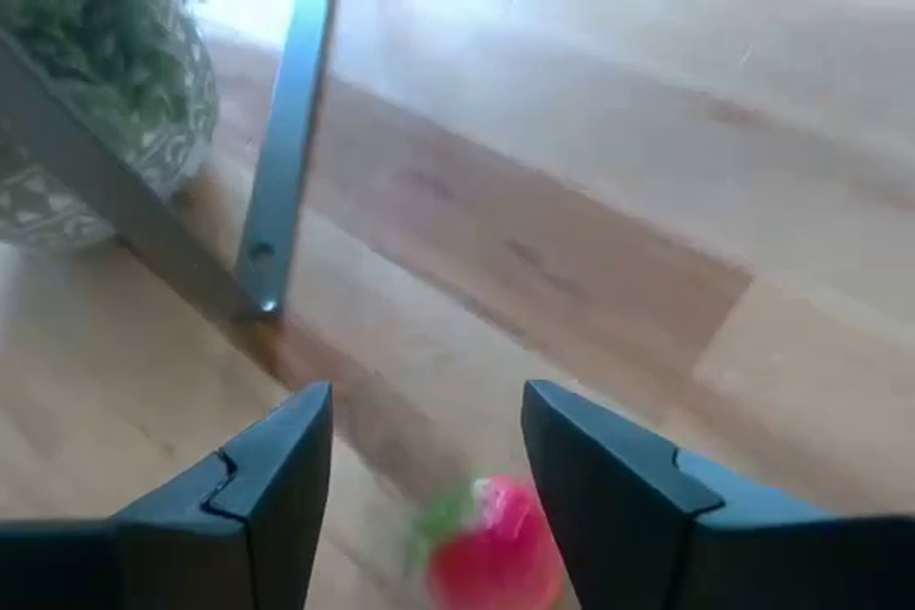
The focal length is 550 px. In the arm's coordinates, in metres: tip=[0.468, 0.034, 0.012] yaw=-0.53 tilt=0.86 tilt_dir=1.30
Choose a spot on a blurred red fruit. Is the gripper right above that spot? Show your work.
Blurred red fruit: pixel (499, 546)
Going straight down, the gripper lands at: (454, 420)
Gap right in the picture ≈ 0.008 m
Gap up in the picture ≈ -0.027 m
Picture right, in the arm's axes = (cos(yaw), sin(yaw)) = (cos(-0.53), sin(-0.53)) = (0.863, -0.506)
Picture up, in the arm's axes = (-sin(yaw), cos(yaw)) = (0.506, 0.863)
Move = gap right · picture right + gap up · picture up = 0.008 · (0.863, -0.506) + (-0.027) · (0.506, 0.863) = (-0.007, -0.027) m
Target = tip + move = (0.468, 0.034) + (-0.007, -0.027) = (0.461, 0.007) m
Distance to move = √((-0.007)² + (-0.027)²) = 0.028 m
Lined up (within 0.02 m)? 0.028 ≥ 0.02, so no
